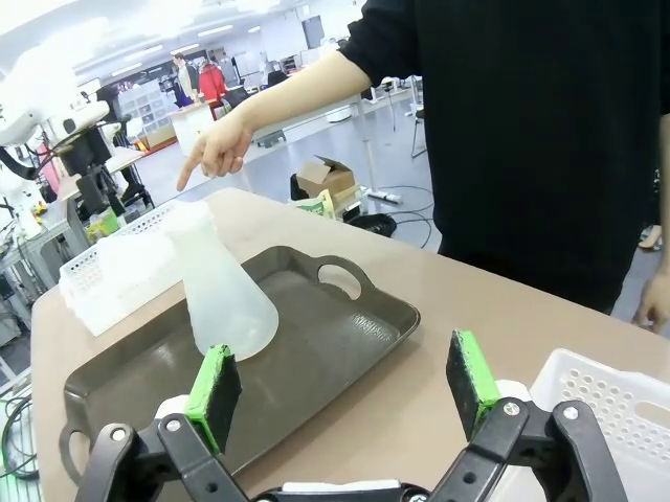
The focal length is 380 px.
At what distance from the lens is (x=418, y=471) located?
264mm

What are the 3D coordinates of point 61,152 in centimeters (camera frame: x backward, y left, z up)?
(-46.3, 42.6, 16.6)

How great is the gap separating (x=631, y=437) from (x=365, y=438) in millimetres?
227

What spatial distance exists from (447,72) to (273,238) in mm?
389

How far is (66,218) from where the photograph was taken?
1.823 metres

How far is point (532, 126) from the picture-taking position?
1.221ft

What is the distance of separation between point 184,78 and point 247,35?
1.270 meters

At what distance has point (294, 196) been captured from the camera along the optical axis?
8.384ft

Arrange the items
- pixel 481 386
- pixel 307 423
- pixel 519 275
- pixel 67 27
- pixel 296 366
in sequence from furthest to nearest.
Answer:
pixel 67 27, pixel 519 275, pixel 296 366, pixel 307 423, pixel 481 386

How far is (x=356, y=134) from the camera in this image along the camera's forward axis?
14.537 ft

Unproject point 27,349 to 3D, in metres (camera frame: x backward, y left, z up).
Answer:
(-2.018, 2.205, -0.647)

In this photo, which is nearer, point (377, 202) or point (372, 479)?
point (372, 479)

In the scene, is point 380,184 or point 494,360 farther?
point 380,184

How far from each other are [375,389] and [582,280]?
323 millimetres

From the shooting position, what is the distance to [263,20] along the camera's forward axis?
17.490 feet

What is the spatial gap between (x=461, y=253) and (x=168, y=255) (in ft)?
1.510

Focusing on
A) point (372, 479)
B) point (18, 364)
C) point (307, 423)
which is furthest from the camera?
point (18, 364)

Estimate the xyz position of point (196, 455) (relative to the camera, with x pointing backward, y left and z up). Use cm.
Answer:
(-7.7, 3.3, -4.6)

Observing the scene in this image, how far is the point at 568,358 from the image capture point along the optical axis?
234 mm

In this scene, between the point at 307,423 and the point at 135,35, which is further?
the point at 135,35

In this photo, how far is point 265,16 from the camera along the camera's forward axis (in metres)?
5.305

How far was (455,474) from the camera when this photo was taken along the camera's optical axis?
0.069m

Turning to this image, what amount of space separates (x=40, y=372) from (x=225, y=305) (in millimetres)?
403
